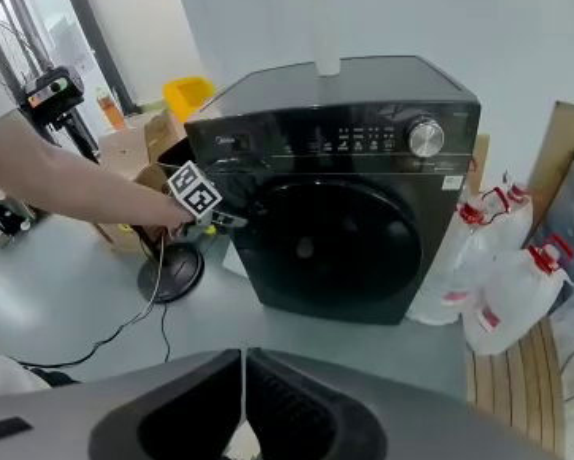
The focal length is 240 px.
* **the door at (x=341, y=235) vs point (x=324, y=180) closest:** Point (x=324, y=180)
